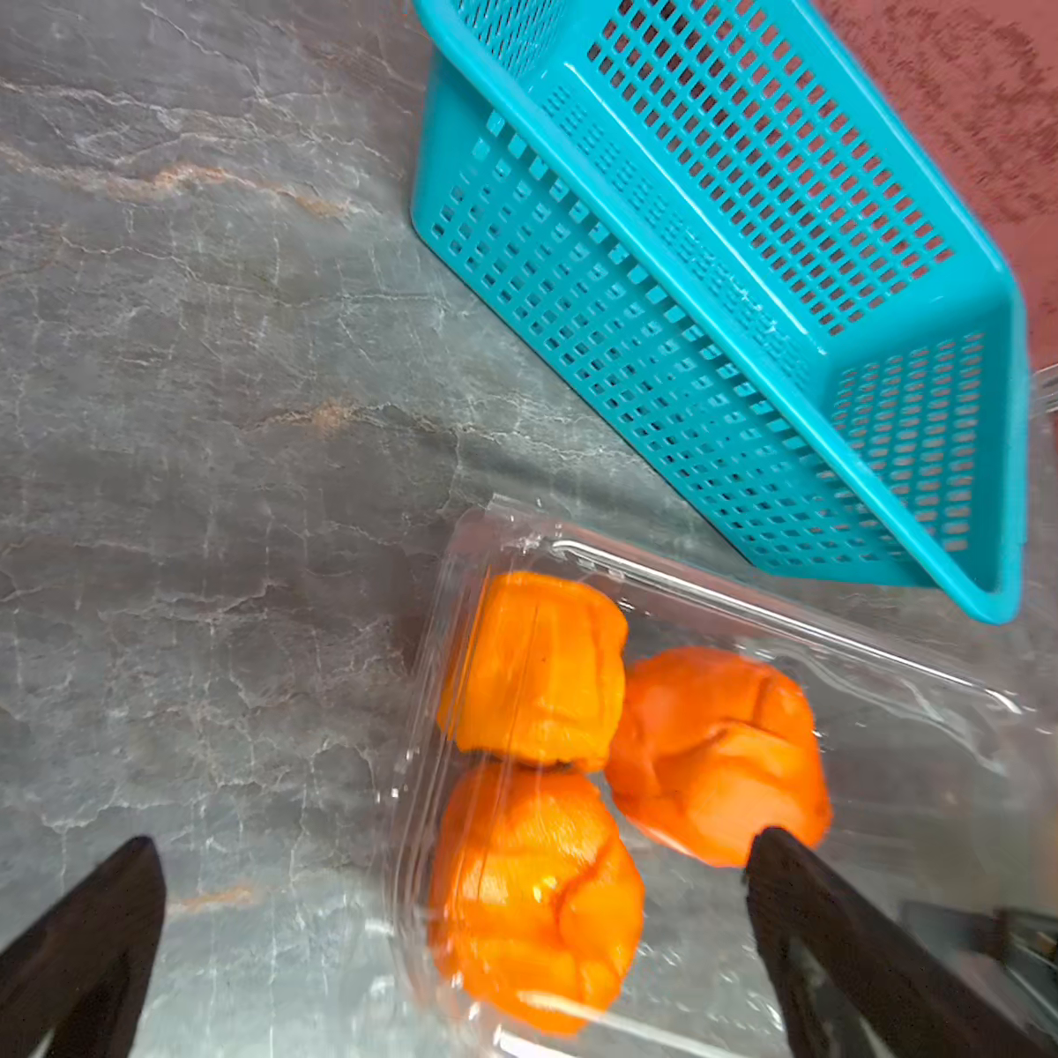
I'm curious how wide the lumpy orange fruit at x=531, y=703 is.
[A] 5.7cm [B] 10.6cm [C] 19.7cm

A

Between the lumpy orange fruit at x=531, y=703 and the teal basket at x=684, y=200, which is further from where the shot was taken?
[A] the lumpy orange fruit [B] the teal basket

B

